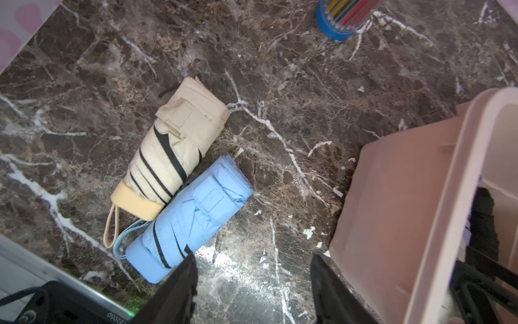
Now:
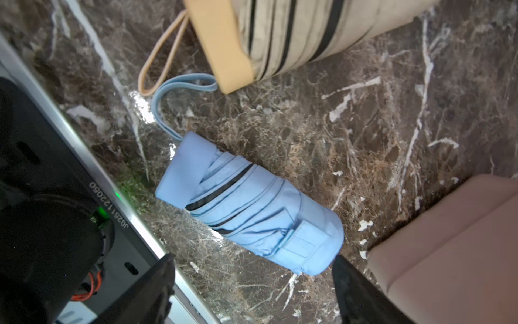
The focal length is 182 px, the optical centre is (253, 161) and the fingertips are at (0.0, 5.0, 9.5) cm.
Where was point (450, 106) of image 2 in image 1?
[301, 128]
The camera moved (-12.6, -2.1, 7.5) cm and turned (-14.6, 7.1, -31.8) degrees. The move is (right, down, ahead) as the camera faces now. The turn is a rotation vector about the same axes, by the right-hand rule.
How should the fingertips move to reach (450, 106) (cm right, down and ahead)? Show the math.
In image 1: (301, 128)
Lens distortion: small
With the camera's turn undone = (301, 128) rotated by (14.6, -7.1, 31.8) degrees = (304, 107)
Parallax in x = 304 − 450 = -146 px
Pixels from centre = 304 − 253 = 51 px
Depth = (focal length × move right − pixels from centre × move ahead) / parallax = (182 × (-12.6) − 51 × 7.5) / (-146) = (-2293.2 − 382.5) / (-146) = -2675.7 / (-146) = 18.3 cm
Right of the camera ≈ 20.0 cm
Down from the camera ≈ -5.2 cm
Offset = (right, down, depth) − fingertips = (20.0, -5.2, 18.3) − (0.0, 5.0, 9.5) = (20.0, -10.2, 8.8) cm
Between the fingers? no
